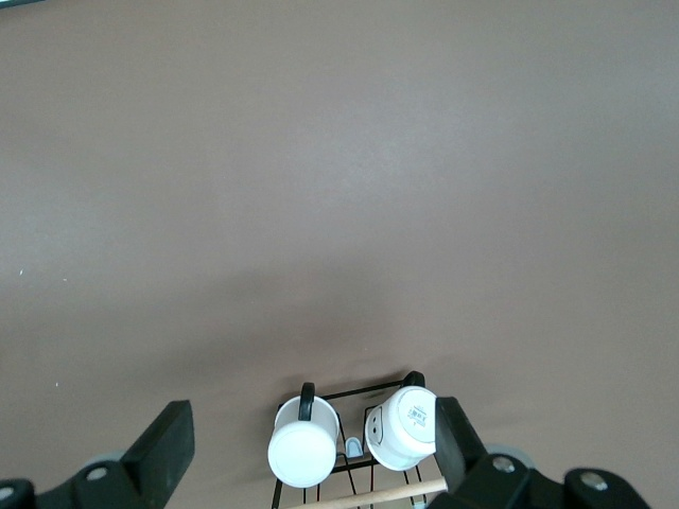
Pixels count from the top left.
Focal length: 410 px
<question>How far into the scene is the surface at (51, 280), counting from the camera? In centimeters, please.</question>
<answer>62.8 cm</answer>
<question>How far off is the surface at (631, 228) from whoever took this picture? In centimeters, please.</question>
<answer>64.2 cm</answer>
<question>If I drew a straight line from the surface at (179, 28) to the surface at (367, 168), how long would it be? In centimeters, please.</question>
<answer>33.6 cm</answer>
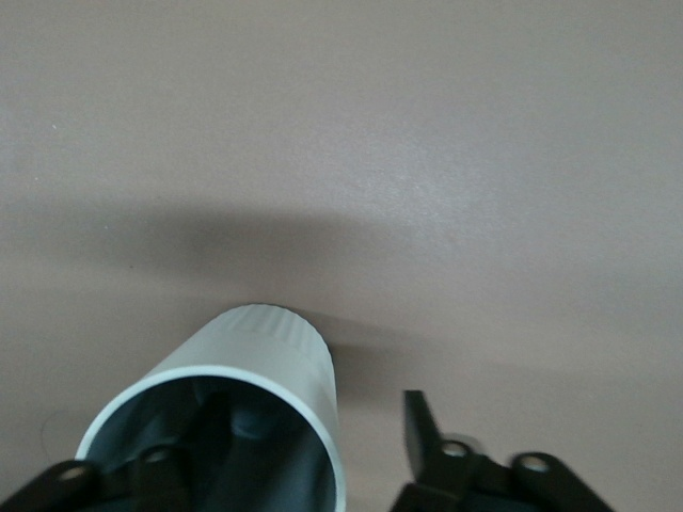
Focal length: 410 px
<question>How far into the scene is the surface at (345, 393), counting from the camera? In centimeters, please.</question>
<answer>21.7 cm</answer>
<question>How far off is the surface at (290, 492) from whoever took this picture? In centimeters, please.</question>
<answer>17.0 cm</answer>
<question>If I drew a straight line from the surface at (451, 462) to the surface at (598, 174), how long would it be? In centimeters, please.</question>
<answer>17.0 cm</answer>
